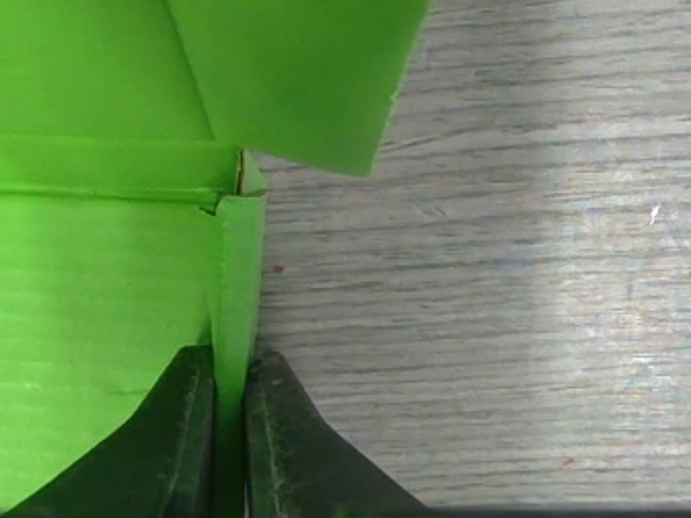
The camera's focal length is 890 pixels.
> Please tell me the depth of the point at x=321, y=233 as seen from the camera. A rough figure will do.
15cm.
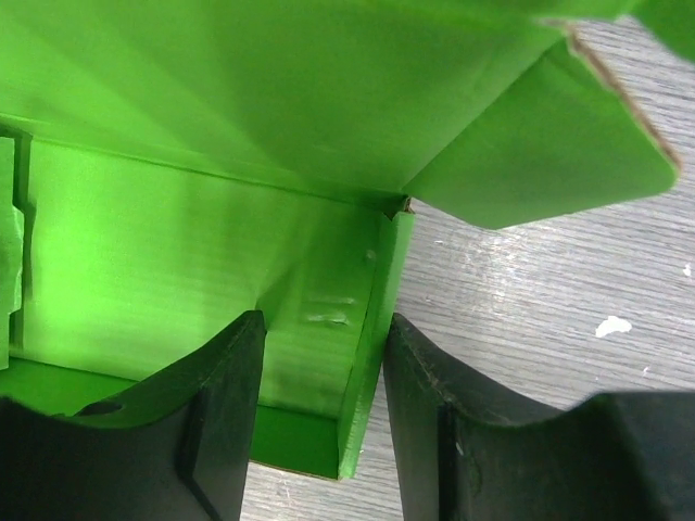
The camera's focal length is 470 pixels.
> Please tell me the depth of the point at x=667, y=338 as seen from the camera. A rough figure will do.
15cm.
